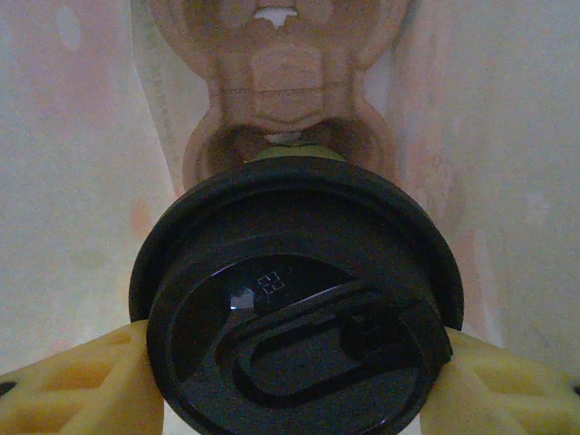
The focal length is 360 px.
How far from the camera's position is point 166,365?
0.251 feet

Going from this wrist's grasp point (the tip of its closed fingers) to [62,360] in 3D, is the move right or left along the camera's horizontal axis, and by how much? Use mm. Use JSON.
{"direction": "left", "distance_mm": 48}

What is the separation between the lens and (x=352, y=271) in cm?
6.9

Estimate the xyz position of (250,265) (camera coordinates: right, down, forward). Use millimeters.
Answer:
(-8, 10, 73)

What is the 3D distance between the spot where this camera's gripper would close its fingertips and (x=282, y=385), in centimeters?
1.6

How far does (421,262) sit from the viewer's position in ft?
0.28

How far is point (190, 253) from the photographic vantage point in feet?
0.24

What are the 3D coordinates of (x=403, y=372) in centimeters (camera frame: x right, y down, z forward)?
(2.4, 3.2, 7.4)

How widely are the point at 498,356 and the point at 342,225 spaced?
1.71 inches

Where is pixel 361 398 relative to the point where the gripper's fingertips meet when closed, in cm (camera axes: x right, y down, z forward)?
(1.5, 0.6, -1.6)

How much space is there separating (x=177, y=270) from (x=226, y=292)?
11mm

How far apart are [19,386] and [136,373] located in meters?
0.02

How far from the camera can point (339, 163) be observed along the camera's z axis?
0.08 metres

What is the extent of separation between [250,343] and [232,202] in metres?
0.03

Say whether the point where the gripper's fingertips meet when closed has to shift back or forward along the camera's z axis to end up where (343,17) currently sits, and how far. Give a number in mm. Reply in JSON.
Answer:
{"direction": "forward", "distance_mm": 37}

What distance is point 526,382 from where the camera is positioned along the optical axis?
0.07 m

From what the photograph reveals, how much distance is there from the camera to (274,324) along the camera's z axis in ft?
0.24

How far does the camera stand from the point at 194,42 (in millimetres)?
125

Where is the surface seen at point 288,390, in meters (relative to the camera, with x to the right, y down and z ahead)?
(0.000, 0.038, 0.079)

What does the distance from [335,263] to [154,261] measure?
0.05 meters

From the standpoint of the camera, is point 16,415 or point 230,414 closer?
point 16,415

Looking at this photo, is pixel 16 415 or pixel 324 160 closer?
pixel 16 415

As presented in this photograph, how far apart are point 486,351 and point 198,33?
0.13 metres

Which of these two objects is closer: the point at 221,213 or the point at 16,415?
the point at 16,415

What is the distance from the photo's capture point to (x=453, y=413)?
0.07 metres
